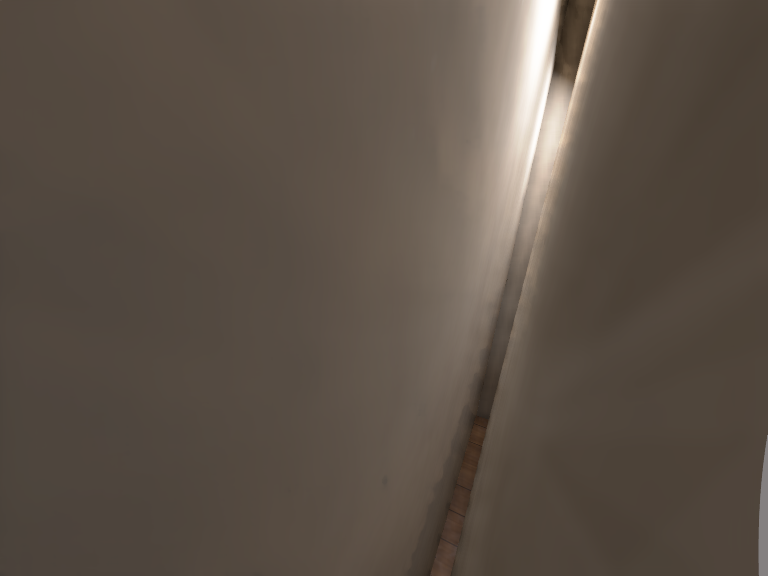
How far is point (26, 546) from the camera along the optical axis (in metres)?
0.060

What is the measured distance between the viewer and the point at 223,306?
0.290 feet

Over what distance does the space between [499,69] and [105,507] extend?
0.425 meters

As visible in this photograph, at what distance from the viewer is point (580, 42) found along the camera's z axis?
3.762 ft

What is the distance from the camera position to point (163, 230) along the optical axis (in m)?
0.070

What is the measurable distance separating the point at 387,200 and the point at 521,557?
0.145 meters

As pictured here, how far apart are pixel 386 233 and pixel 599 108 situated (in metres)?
0.101

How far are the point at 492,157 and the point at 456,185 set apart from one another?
178mm

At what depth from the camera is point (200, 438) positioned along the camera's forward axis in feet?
0.300

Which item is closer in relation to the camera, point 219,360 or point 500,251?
point 219,360

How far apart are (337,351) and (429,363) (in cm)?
22.4

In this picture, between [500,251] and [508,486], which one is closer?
[508,486]

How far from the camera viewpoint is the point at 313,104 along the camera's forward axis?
0.335ft

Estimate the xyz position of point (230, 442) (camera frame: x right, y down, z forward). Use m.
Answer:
(-0.048, 0.048, 0.103)

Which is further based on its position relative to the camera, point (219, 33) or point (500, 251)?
point (500, 251)

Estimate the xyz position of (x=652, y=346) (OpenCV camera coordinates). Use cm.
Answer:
(2.0, 0.4, 2.4)

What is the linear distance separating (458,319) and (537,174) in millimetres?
1172

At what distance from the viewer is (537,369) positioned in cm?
9.4

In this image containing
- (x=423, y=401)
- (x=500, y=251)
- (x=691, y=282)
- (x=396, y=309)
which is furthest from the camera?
(x=500, y=251)

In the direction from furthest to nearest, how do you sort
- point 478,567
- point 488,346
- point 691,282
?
1. point 488,346
2. point 478,567
3. point 691,282

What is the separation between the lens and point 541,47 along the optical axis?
664mm

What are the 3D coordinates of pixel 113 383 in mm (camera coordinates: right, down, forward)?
(-55, 19, 67)

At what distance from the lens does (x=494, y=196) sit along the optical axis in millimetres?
532
